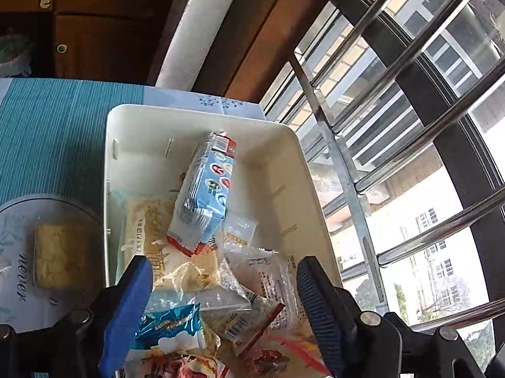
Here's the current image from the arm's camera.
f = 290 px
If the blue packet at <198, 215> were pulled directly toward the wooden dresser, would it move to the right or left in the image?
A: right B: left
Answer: B: left
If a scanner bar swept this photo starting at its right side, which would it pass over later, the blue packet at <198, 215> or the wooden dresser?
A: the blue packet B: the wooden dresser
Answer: B: the wooden dresser
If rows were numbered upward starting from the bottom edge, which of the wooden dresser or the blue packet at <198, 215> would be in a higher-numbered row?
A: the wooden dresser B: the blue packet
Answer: A: the wooden dresser
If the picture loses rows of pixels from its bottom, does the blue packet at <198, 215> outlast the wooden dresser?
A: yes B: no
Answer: B: no
